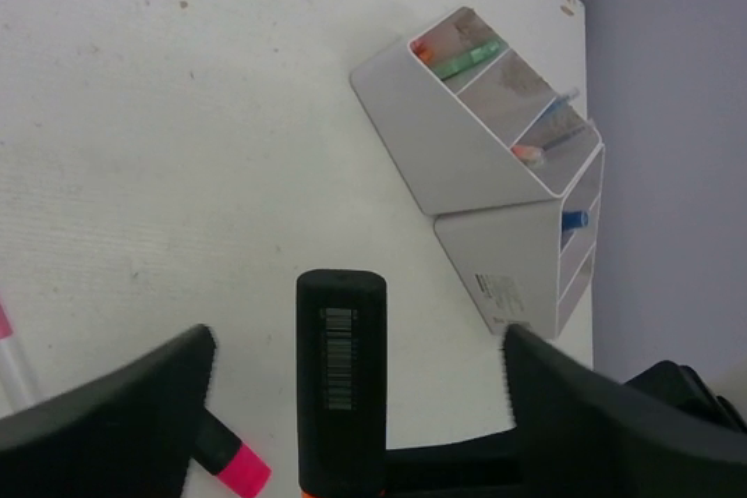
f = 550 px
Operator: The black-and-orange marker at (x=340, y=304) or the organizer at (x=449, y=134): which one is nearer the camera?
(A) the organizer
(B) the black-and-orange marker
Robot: (B) the black-and-orange marker
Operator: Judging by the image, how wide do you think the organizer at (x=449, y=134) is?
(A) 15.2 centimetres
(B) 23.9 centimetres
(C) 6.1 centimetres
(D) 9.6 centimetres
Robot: (A) 15.2 centimetres
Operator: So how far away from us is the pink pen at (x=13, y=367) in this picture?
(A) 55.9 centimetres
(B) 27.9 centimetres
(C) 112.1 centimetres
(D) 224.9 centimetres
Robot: (B) 27.9 centimetres
